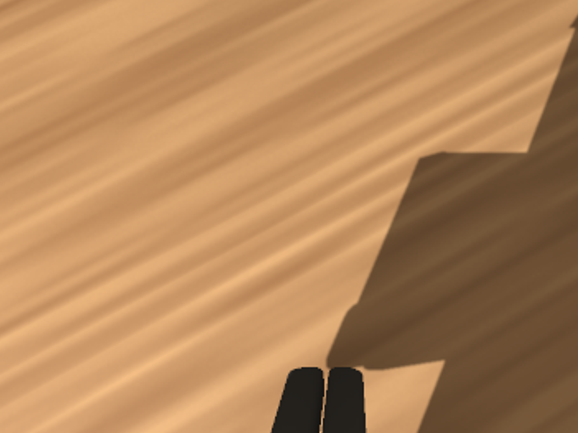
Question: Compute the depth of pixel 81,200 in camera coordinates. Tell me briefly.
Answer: Looks like 12.9 cm.

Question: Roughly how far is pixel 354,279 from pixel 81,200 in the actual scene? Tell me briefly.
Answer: Close to 5.5 cm.

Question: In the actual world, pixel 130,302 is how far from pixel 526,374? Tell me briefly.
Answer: Around 7.2 cm.

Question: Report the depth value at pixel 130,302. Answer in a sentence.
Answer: Pixel 130,302 sits about 12.3 cm away.

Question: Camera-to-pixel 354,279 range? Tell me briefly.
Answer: Looks like 11.7 cm.

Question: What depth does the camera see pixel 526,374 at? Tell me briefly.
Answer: About 10.8 cm from the camera.

